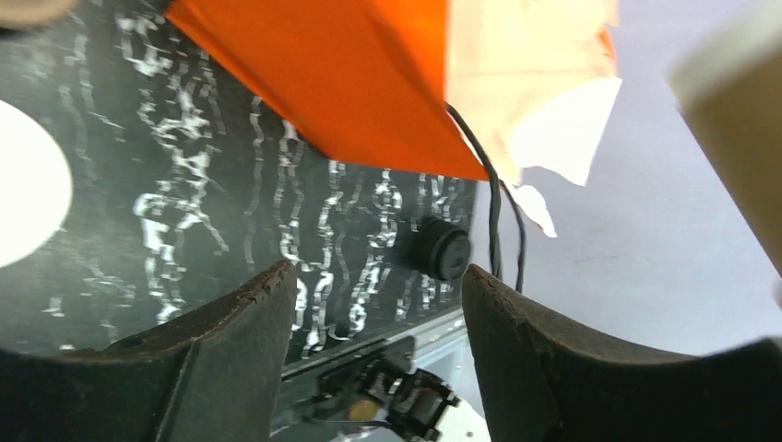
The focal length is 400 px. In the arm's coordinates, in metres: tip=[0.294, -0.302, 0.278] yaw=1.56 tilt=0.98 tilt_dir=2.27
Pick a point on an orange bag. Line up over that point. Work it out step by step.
Orange bag: pixel (350, 75)
Where the gripper would land: (135, 181)
Offset right in the picture: about 0.085 m
Offset up in the picture: about 0.076 m
Picture right, in the arm's axes = (cos(yaw), sin(yaw)) = (cos(1.56), sin(1.56)) = (0.011, 1.000)
Picture up, in the arm's axes = (-sin(yaw), cos(yaw)) = (-1.000, 0.011)
Move = offset right * picture right + offset up * picture up = 0.085 * (0.011, 1.000) + 0.076 * (-1.000, 0.011) = (-0.075, 0.086) m
Target = tip + move = (0.294, -0.302) + (-0.075, 0.086) = (0.219, -0.216) m
Distance to move = sqrt((-0.075)^2 + 0.086^2) = 0.114 m
Lined up to begin with (within 0.02 m)? 0.114 >= 0.02, so no
